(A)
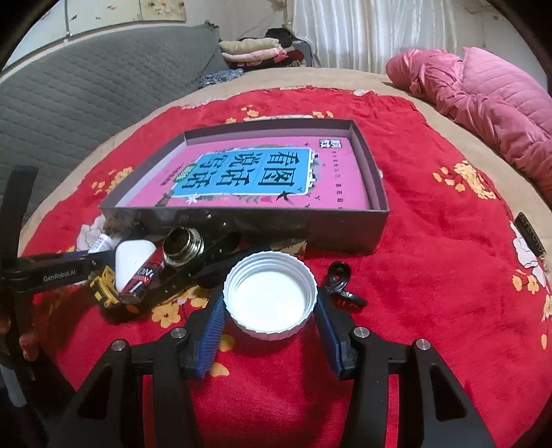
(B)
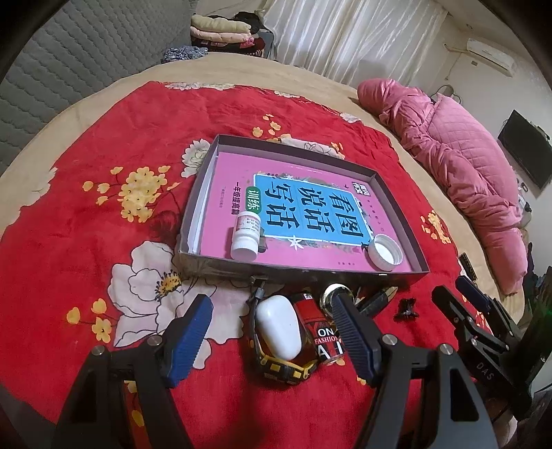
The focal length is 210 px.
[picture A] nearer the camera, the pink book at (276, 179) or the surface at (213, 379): the surface at (213, 379)
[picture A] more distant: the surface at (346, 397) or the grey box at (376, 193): the grey box at (376, 193)
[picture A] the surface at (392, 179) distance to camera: 8.3 inches
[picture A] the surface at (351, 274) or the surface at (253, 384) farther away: the surface at (351, 274)
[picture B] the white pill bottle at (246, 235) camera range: 7.7 inches
